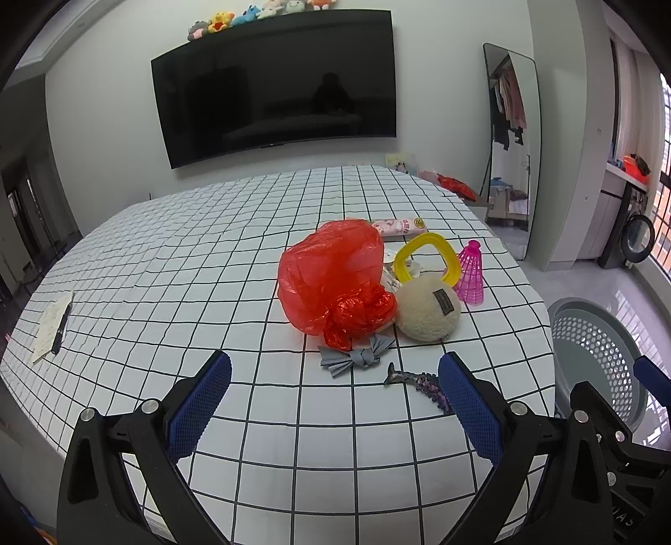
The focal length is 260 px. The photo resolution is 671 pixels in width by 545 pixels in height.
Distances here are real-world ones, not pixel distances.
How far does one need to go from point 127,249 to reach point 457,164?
5.503ft

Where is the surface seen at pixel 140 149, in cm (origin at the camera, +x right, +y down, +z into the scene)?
(-136.2, -91.2, 122.2)

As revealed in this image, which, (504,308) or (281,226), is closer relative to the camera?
(504,308)

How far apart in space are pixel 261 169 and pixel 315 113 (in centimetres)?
47.7

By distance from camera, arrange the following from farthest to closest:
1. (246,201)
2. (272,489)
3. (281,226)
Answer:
(246,201) > (281,226) > (272,489)

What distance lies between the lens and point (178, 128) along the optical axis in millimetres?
1139

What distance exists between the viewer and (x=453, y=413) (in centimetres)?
18.2

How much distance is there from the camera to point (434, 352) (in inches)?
9.19

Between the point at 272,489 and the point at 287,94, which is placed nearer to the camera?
the point at 272,489

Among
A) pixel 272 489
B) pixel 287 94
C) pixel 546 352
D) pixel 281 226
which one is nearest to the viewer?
pixel 272 489

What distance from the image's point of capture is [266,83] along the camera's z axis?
3.412 ft

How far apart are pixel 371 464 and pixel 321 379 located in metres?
0.091

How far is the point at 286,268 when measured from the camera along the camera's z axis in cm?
19.3

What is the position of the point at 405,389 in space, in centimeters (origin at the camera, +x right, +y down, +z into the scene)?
(6.1, 9.6, 20.7)

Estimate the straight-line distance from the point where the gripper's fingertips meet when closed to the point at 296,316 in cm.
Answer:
8.2

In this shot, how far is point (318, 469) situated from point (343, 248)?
0.176 metres

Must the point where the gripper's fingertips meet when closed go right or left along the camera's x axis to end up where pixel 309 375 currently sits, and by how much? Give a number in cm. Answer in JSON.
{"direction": "left", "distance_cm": 2.5}

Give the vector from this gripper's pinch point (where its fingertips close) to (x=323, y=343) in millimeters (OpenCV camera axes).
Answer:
(-13, 29, 122)

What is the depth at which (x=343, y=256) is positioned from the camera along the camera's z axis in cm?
20.3

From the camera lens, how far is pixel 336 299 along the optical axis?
219 millimetres

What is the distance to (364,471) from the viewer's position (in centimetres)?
15.5

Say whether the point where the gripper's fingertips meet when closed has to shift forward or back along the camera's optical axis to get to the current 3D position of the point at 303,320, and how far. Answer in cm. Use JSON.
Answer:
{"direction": "forward", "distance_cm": 7.7}

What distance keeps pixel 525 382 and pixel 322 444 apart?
0.656 feet

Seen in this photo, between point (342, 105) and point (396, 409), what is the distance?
4.633 feet

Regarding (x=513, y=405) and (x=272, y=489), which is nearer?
(x=513, y=405)

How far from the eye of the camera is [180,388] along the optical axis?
7.5 cm

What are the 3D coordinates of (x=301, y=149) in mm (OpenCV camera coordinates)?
(-203, -763, 1345)
